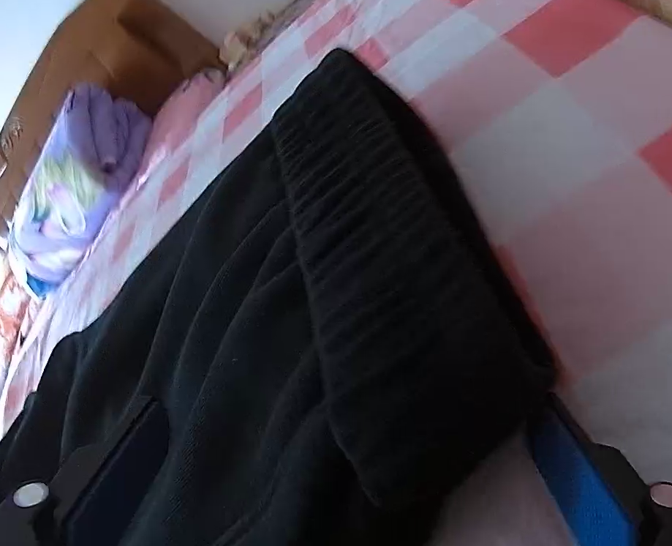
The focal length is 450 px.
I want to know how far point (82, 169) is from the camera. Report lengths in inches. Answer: 45.6 inches, roughly.
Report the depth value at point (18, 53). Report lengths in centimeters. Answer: 140.1 centimeters or so.
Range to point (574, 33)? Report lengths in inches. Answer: That's 6.1 inches.
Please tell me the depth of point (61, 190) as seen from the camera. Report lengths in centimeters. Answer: That's 119.2 centimeters.
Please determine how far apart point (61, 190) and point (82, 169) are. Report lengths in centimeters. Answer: Roughly 11.8 centimeters in a straight line.
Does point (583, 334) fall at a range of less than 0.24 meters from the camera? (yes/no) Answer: yes
